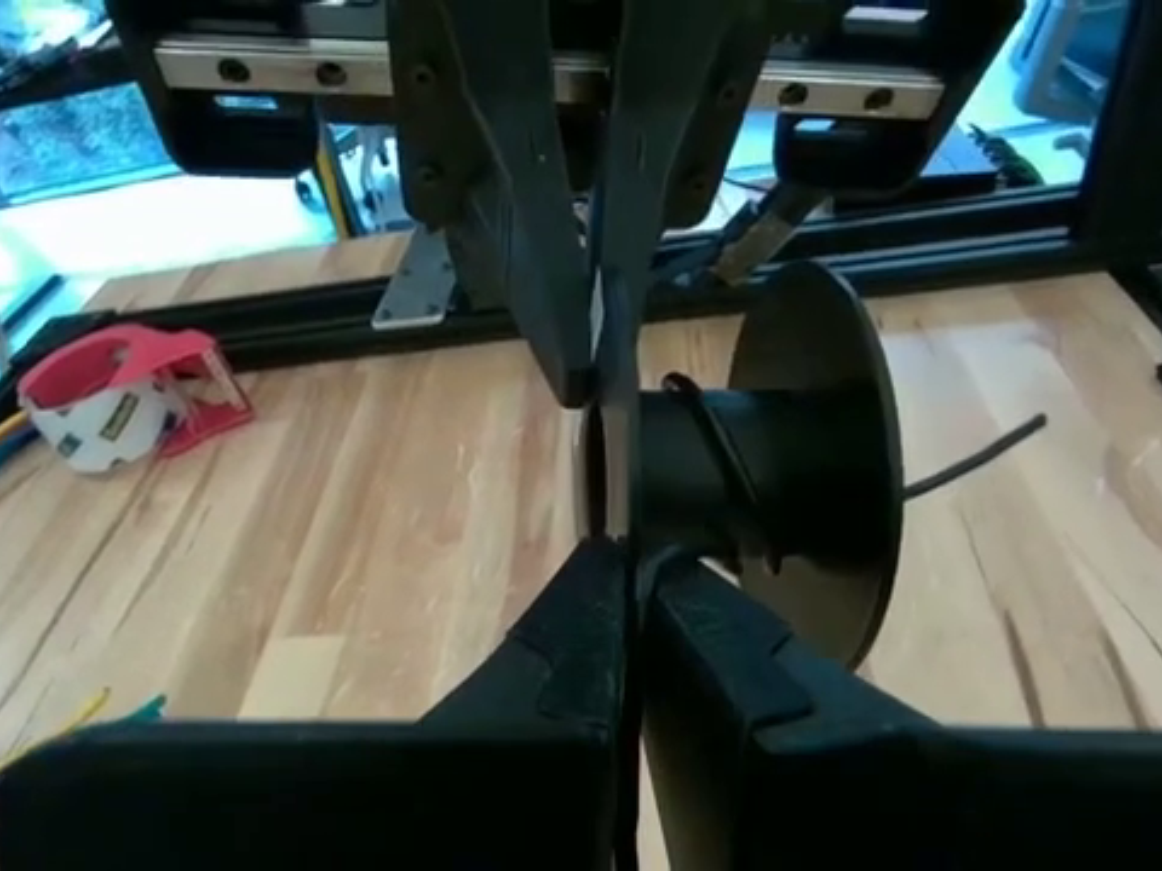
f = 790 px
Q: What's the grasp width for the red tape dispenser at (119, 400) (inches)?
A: 4.7 in
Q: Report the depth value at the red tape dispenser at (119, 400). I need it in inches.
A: 18.8 in
